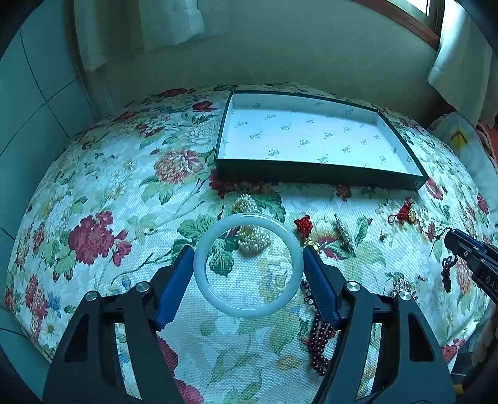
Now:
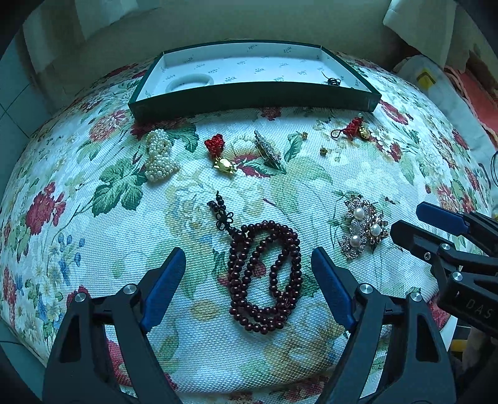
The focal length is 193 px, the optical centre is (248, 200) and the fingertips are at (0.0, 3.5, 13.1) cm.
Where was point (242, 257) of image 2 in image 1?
[323, 325]
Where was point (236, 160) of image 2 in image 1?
[319, 241]
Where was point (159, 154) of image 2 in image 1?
[256, 228]
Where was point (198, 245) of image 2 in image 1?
[288, 314]
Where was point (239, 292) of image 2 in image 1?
[319, 351]
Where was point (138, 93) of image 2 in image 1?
[219, 144]
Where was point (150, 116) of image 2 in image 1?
[234, 175]
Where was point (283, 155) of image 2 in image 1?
[354, 239]
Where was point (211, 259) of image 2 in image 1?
[297, 325]
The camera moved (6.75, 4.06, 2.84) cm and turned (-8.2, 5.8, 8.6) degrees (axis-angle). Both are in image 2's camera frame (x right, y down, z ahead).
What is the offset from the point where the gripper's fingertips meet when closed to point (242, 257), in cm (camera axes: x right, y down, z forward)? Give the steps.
Same point in image 1: (323, 325)
Lens distortion: too large to triangulate
Depth ~ 12.3 cm
Right of the camera = (x - centre x) * depth / focal length = (242 - 248) * 12.3 / 193 = -0.4 cm
Down from the camera = (y - centre y) * depth / focal length = (257 - 200) * 12.3 / 193 = 3.6 cm
Offset = (right, down, depth) - fingertips = (-0.4, 3.6, 12.3) - (0.0, 3.5, 13.1) = (-0.4, 0.1, -0.8) cm
Between the fingers? yes
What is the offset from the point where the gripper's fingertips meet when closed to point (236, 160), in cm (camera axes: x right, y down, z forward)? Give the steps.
Same point in image 1: (319, 241)
Lens distortion: too large to triangulate
Depth ~ 16.7 cm
Right of the camera ~ -1.1 cm
Down from the camera ~ -3.6 cm
Offset = (right, down, depth) - fingertips = (-1.1, -3.6, 16.7) - (0.0, 3.5, 13.1) = (-1.1, -7.1, 3.6) cm
Between the fingers? no
